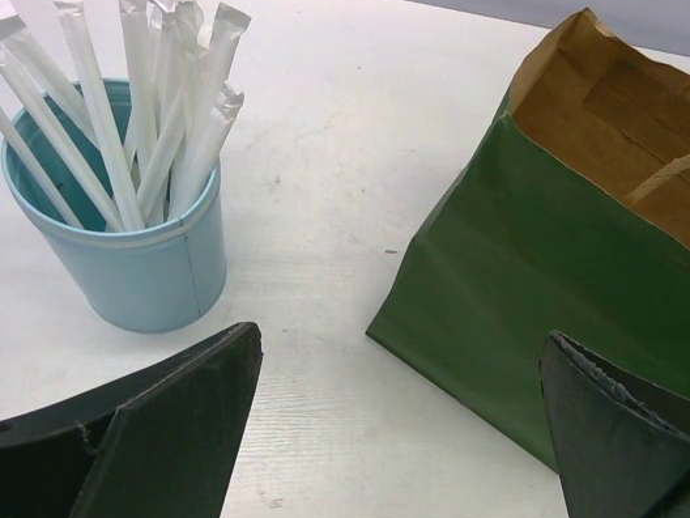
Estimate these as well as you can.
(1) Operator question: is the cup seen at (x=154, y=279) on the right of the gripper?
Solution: No.
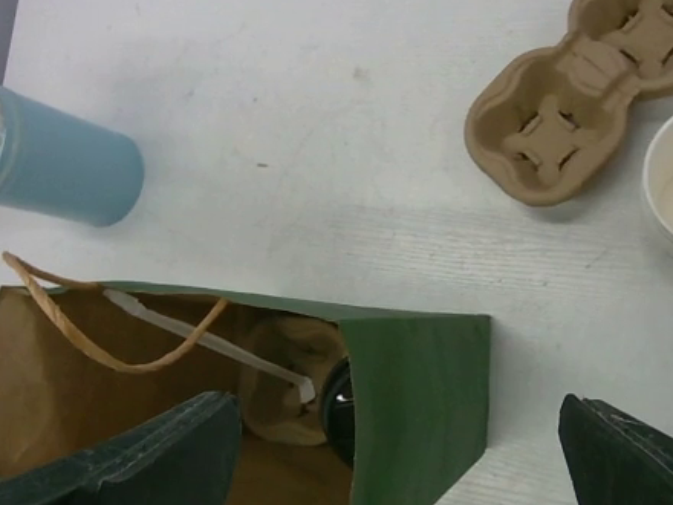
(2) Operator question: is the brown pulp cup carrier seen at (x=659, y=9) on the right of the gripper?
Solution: Yes.
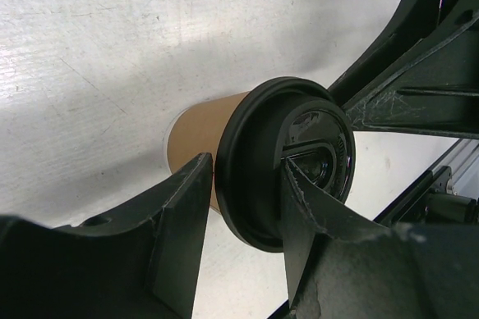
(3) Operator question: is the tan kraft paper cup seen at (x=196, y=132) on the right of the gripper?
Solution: No.
